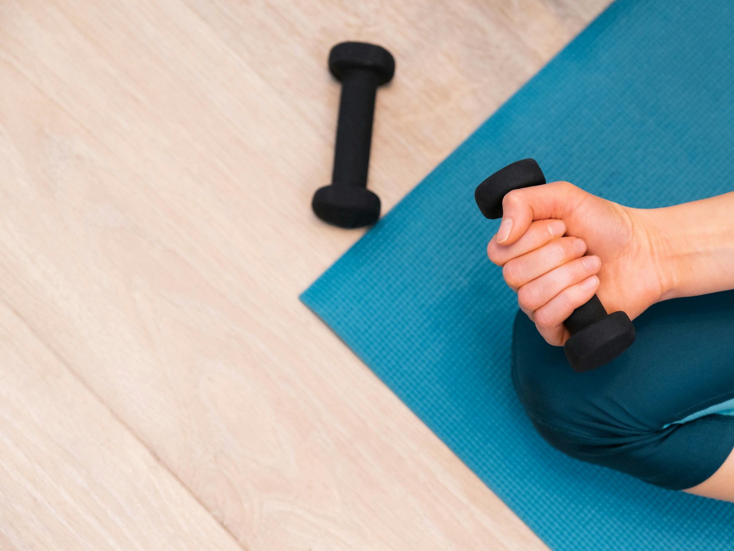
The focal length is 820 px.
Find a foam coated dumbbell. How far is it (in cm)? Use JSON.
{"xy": [588, 316], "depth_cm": 55.3}
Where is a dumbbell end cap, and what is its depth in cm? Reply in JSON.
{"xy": [599, 341], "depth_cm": 53.3}
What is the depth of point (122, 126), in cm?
75.6
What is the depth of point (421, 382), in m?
0.734
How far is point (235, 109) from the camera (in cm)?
76.7
